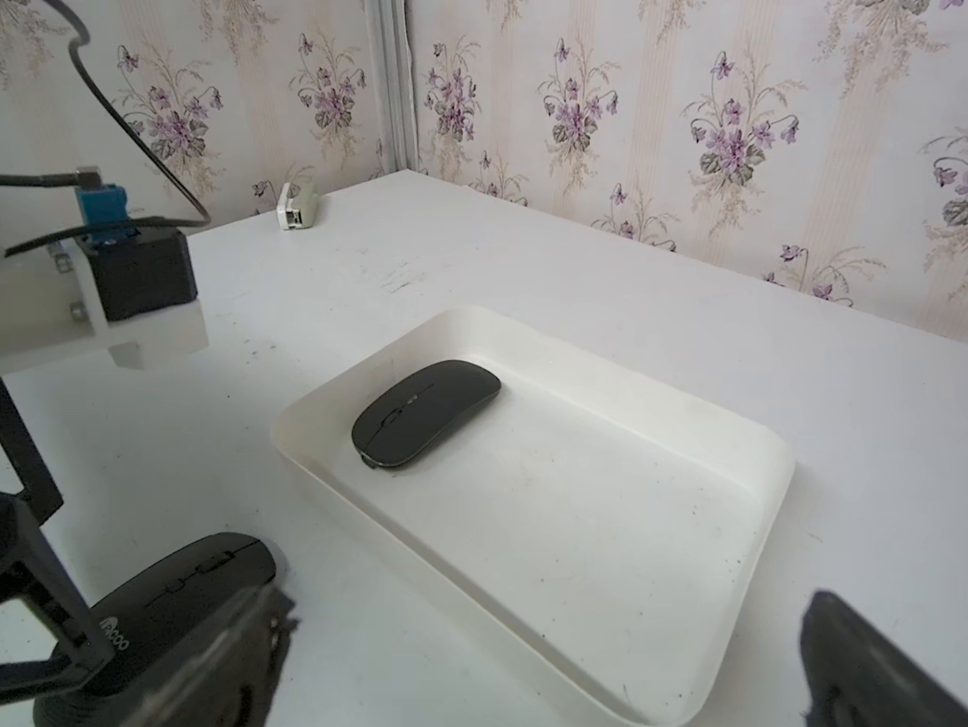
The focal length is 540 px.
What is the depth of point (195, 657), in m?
0.077
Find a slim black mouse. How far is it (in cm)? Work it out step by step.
Pixel: (453, 387)
Edges: (360, 454), (478, 366)
Span in the image = sqrt((478 - 360)**2 + (454 - 366)**2) = 147 px
Actual span ~ 10.4 cm
Distance = focal length * actual span / span in the image = 540 * 10.4 / 147 = 38.2 cm
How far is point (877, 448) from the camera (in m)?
0.375
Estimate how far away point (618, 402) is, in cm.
39.4
